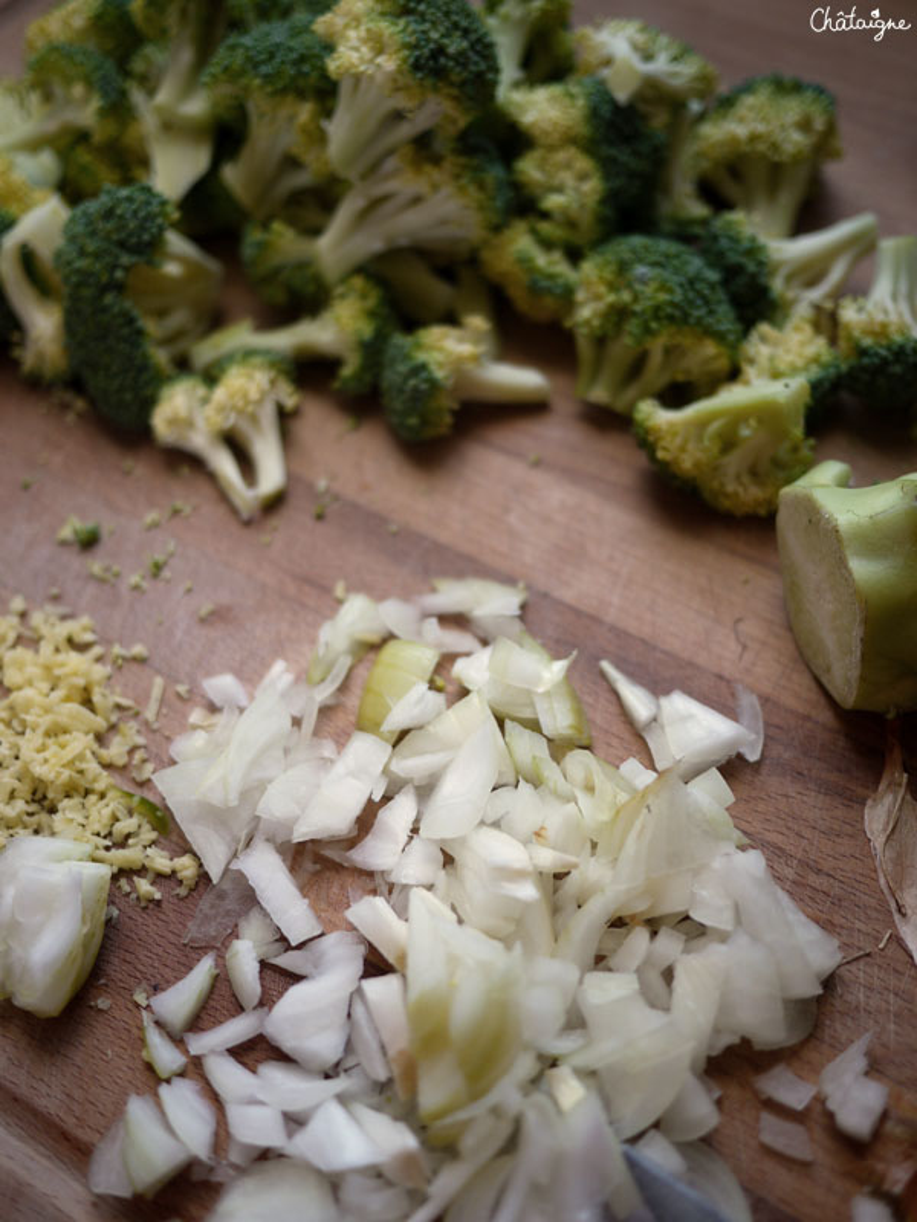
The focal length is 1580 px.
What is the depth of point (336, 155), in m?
0.278
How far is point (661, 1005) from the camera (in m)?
0.225
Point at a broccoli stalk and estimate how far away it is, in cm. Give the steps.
Position in the image: (318, 336)
Edge pixels: (191, 352), (393, 326)
Size in the image = sqrt((393 - 191)^2 + (352 - 326)^2) = 204 px
True size ≈ 3.7 cm
Distance from the camera = focal length * true size / size in the image = 1580 * 3.7 / 204 = 28.7 cm
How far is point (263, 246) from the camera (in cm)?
29.2
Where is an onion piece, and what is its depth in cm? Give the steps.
Position in the image: (185, 996)
Edge pixels: (164, 1025), (216, 955)
Size in the image = sqrt((216 - 164)^2 + (1025 - 955)^2) = 87 px
True size ≈ 1.3 cm
Distance from the camera = focal length * true size / size in the image = 1580 * 1.3 / 87 = 23.6 cm
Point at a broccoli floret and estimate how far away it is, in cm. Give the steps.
Position in the image: (132, 297)
Edge pixels: (129, 428), (135, 184)
Size in the image = sqrt((135 - 129)^2 + (428 - 184)^2) = 244 px
True size ≈ 4.4 cm
Distance from the camera = focal length * true size / size in the image = 1580 * 4.4 / 244 = 28.5 cm
